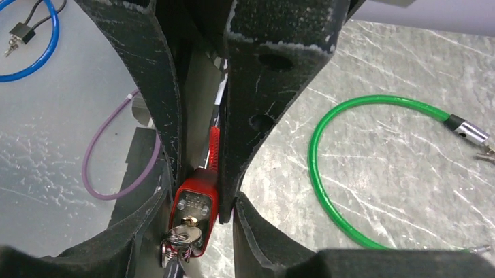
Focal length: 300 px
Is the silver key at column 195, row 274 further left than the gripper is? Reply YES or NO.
YES

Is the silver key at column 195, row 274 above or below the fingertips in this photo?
below

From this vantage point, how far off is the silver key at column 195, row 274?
0.406 meters

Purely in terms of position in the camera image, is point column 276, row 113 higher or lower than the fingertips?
higher

